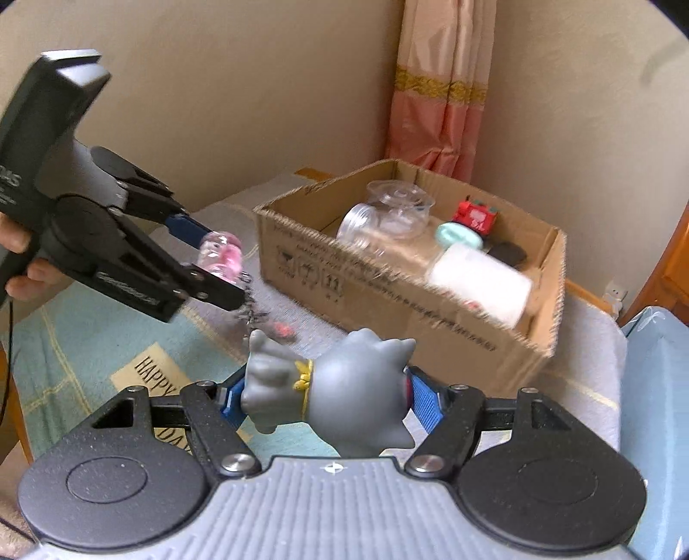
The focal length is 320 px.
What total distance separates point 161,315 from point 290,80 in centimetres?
51.0

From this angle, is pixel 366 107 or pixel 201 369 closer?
pixel 201 369

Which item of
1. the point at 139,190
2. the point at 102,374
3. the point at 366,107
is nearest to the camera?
the point at 139,190

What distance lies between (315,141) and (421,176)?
0.309 meters

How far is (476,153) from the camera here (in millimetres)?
896

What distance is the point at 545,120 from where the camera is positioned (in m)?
0.696

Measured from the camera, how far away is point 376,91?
0.670 m

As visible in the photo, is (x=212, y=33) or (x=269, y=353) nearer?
(x=269, y=353)

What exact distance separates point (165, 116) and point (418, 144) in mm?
591

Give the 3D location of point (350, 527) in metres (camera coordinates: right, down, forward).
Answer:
(0.002, 0.036, 0.040)

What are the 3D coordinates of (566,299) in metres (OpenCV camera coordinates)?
(0.291, 0.004, 0.329)

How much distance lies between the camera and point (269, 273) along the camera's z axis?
286mm

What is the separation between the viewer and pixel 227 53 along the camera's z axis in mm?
349

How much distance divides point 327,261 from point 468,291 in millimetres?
112

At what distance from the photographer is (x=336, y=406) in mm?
105

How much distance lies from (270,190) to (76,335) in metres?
0.327

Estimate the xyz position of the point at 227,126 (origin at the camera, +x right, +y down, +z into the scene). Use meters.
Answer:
(-0.168, -0.264, 0.428)

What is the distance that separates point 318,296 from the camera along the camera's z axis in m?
0.261

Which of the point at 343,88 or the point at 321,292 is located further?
the point at 343,88

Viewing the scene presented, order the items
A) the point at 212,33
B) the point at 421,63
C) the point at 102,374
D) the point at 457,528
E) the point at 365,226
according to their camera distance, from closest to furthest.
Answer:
the point at 457,528 → the point at 102,374 → the point at 365,226 → the point at 212,33 → the point at 421,63

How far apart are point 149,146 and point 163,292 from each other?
33.6cm

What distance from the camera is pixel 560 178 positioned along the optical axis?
2.483 ft

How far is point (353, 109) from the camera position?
2.121 ft
